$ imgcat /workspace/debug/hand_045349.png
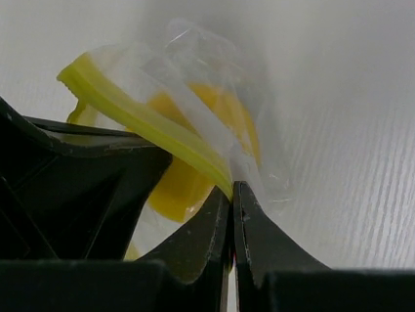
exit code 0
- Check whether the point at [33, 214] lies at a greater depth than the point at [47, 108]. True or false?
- False
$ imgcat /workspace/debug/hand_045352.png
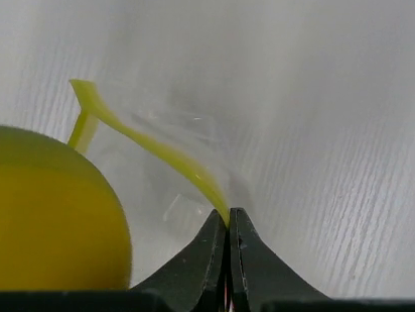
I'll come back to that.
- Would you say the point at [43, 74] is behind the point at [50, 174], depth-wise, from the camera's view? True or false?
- True
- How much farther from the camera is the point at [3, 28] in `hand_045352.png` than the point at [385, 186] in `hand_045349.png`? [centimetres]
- 3.4 cm
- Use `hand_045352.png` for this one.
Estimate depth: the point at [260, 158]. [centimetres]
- 23.6 cm
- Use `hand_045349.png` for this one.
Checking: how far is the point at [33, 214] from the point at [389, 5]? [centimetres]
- 21.1 cm
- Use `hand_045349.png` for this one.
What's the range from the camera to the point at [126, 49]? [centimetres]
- 24.6 cm
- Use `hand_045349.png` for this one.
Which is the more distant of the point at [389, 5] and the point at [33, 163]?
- The point at [389, 5]
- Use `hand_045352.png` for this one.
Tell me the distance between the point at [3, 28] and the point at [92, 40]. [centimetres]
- 5.8 cm
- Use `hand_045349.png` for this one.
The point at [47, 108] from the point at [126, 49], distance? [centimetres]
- 6.8 cm
